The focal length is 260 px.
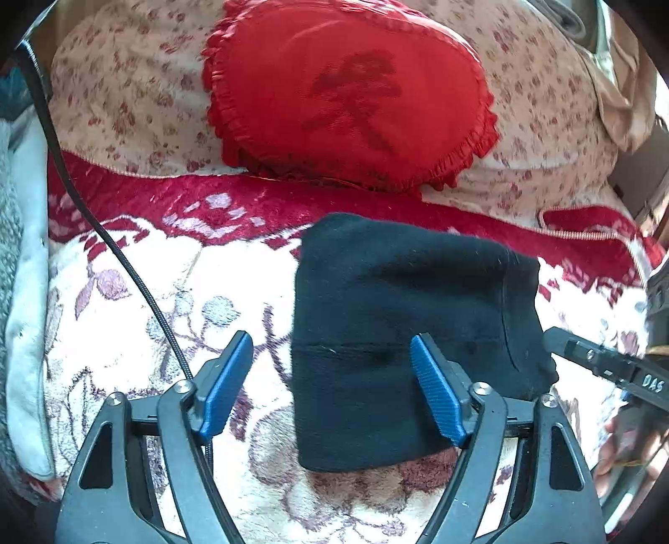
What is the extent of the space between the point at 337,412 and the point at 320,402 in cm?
1.0

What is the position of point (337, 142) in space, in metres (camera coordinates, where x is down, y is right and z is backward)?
(-0.158, 0.008, -0.283)

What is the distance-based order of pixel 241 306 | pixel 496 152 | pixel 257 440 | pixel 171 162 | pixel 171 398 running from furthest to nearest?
pixel 496 152
pixel 171 162
pixel 241 306
pixel 257 440
pixel 171 398

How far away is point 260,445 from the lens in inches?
5.13

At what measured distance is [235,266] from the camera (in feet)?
0.663

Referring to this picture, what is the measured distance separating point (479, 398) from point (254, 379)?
13.5 centimetres

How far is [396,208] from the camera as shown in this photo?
0.293m

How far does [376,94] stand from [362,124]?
0.138 ft

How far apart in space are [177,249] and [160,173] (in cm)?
25.0

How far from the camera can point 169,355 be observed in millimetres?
151

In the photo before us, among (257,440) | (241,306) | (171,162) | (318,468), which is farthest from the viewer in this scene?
(171,162)

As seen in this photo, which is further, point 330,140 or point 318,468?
point 330,140

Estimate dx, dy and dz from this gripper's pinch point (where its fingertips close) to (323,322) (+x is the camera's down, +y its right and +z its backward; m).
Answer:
(-0.009, -0.004, -0.005)

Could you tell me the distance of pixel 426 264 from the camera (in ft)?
0.479

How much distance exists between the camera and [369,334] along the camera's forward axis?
0.132 meters

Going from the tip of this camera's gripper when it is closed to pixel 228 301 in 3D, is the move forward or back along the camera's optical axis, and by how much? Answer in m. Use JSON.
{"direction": "forward", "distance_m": 0.052}

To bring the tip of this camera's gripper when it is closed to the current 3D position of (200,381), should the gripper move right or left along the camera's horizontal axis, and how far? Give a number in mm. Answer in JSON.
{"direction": "left", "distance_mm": 46}

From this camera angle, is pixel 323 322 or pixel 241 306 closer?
pixel 323 322

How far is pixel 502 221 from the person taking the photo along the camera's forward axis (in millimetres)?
342

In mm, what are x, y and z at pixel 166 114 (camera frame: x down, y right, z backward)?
(-268, -276, -303)

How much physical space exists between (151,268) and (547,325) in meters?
0.418

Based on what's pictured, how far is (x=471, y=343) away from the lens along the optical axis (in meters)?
0.139

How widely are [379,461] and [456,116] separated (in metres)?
0.376

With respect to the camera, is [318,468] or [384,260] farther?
[384,260]

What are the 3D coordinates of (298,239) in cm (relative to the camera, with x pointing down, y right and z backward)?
(-3.2, -3.0, -23.2)

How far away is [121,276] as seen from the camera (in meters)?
0.180

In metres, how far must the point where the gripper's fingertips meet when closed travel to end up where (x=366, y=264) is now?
0.048
